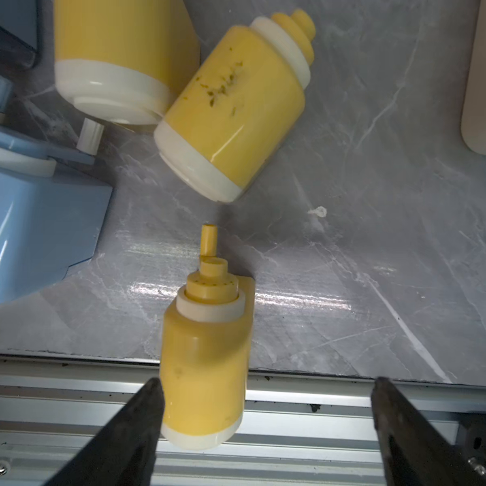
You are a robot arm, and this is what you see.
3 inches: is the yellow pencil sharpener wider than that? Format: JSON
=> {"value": false}
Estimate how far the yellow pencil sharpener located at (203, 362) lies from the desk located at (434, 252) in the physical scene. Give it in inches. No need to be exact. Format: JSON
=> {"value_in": 7}
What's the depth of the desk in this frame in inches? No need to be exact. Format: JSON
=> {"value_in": 8}
